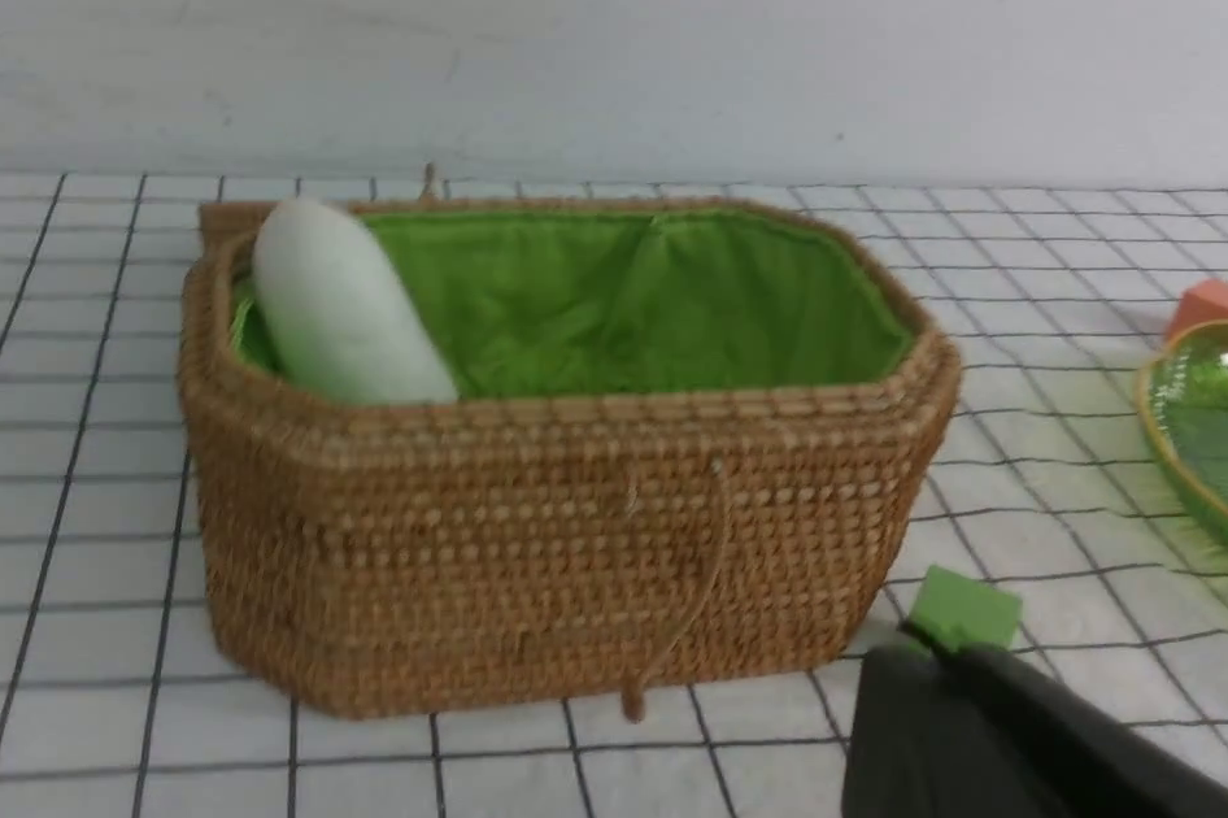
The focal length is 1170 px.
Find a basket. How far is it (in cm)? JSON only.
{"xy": [539, 548], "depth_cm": 37.9}
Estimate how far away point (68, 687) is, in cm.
42.1
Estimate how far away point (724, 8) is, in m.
0.774
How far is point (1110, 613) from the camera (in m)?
0.481
